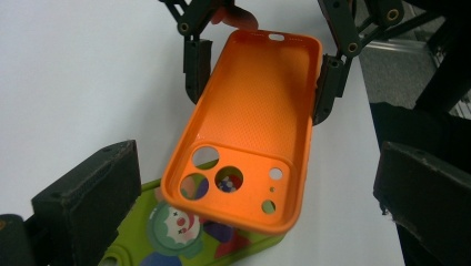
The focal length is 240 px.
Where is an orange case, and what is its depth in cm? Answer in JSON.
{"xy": [250, 121], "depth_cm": 16.4}
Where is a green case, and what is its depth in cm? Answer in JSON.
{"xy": [166, 237], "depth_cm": 16.7}
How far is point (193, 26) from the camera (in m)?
0.150
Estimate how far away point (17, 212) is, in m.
0.181
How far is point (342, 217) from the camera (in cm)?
19.0
